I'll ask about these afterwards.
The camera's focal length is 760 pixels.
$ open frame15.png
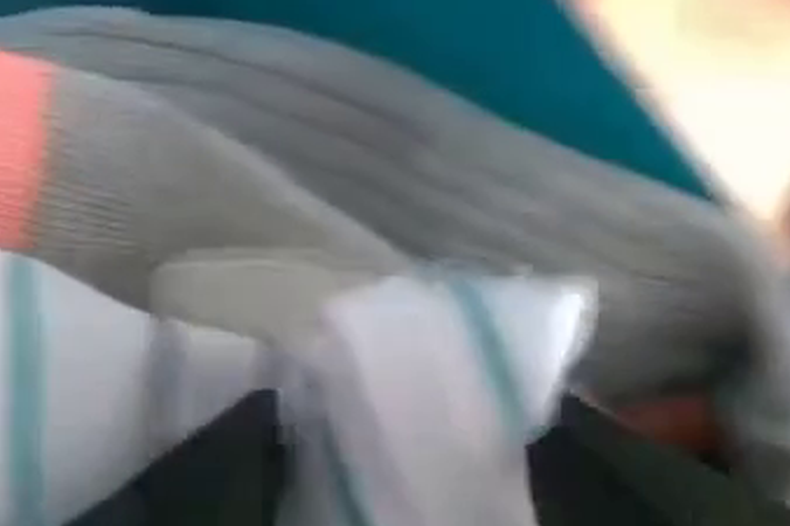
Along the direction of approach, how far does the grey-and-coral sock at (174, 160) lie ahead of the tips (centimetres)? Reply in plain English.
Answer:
1.4 centimetres from the fingertips.
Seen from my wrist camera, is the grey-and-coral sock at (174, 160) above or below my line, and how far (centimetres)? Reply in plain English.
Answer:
Just 3.6 centimetres up.
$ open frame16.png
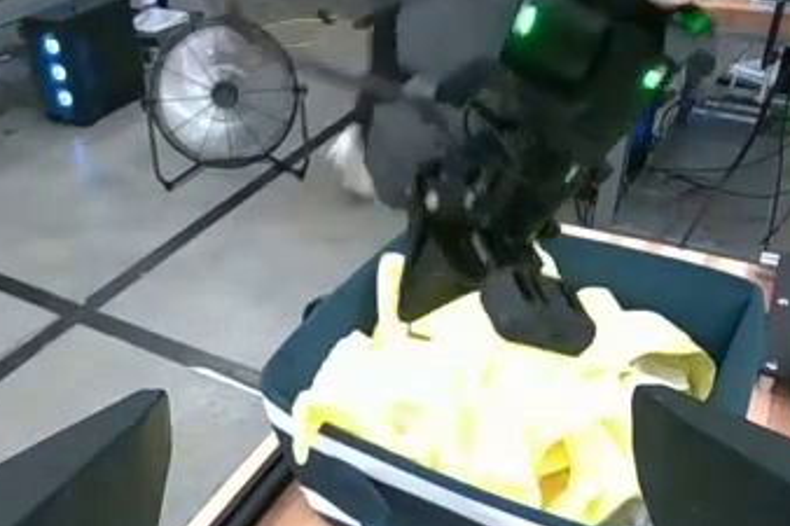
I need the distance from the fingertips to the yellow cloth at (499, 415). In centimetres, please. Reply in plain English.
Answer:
That's about 38.8 centimetres.
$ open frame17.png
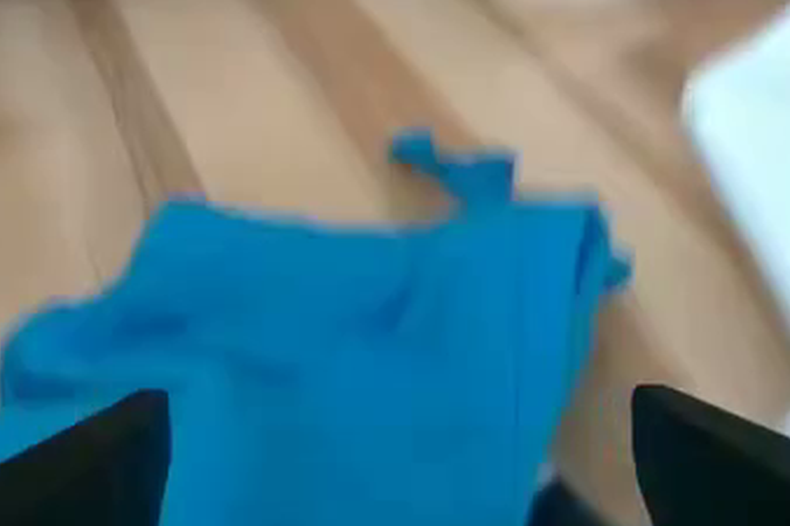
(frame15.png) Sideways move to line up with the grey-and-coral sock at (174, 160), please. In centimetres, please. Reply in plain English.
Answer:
It comes to 3.5 centimetres to the left.
